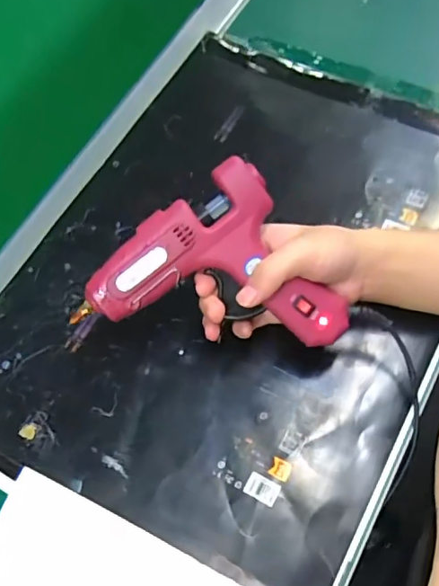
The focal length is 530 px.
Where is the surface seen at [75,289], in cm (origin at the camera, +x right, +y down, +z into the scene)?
(-12.7, -0.1, 47.1)

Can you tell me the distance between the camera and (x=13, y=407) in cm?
42.3

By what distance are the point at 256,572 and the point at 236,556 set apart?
0.057 feet

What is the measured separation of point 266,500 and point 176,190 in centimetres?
30.3

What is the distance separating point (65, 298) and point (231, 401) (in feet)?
0.575

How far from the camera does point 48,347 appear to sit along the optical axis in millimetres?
447

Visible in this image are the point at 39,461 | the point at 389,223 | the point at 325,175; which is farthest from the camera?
the point at 325,175

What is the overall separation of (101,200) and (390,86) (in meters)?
0.316

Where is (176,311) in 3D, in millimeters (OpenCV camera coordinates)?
(-37, 17, 451)

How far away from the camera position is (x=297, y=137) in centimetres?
54.2

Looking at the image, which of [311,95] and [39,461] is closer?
[39,461]

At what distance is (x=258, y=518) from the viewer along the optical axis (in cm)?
37.2

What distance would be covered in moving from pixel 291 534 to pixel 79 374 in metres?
0.209

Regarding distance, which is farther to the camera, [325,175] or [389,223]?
[325,175]

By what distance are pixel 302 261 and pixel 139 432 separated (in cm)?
18.3

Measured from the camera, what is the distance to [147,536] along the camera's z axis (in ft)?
1.210

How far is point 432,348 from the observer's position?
42.9 centimetres

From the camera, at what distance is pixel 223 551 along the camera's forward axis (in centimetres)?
36.2

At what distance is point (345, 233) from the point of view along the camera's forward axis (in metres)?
0.392

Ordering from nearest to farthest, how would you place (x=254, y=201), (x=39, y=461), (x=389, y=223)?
(x=254, y=201) → (x=39, y=461) → (x=389, y=223)

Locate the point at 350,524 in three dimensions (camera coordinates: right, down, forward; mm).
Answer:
(95, 167, 366)

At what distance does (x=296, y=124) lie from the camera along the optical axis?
1.797 feet

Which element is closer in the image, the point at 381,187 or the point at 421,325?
the point at 421,325
